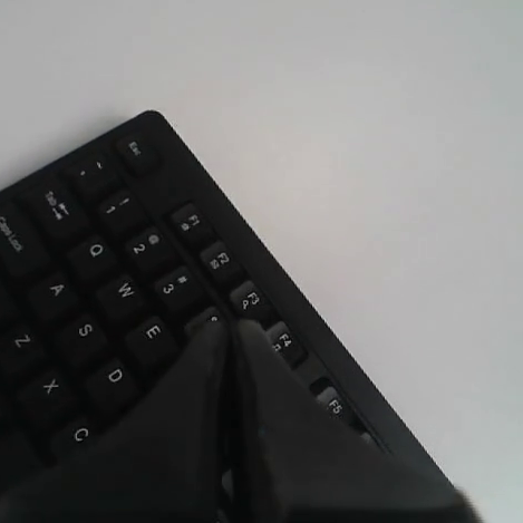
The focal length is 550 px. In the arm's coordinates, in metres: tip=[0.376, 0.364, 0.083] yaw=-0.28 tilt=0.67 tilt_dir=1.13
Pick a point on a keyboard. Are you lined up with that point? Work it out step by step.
Keyboard: at (27, 320)
Spot straight below the gripper: (188, 398)
Error right in the picture ≈ -0.058 m
Error up in the picture ≈ 0.026 m
Picture right, in the arm's axes = (cos(yaw), sin(yaw)) = (cos(-0.28), sin(-0.28)) = (0.961, -0.276)
Picture up, in the arm's axes = (-sin(yaw), cos(yaw)) = (0.276, 0.961)
Move = error right × picture right + error up × picture up = -0.058 × (0.961, -0.276) + 0.026 × (0.276, 0.961) = (-0.049, 0.041) m
Goal = tip + move = (0.376, 0.364) + (-0.049, 0.041) = (0.327, 0.405) m
Length of the move = √((-0.049)² + 0.041²) = 0.064 m
Lined up (within 0.02 m)? 0.064 ≥ 0.02, so no
